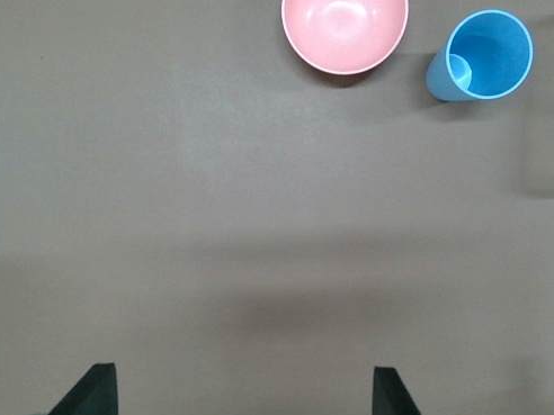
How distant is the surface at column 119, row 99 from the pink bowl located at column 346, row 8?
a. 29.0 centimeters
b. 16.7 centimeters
a.
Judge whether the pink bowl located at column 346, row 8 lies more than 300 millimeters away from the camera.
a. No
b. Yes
b.
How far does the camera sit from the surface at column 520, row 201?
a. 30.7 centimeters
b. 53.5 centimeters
b.
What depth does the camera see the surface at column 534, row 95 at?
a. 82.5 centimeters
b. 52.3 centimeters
b.
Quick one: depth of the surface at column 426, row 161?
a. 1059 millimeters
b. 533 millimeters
b.
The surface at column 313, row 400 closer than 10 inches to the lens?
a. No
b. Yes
a.
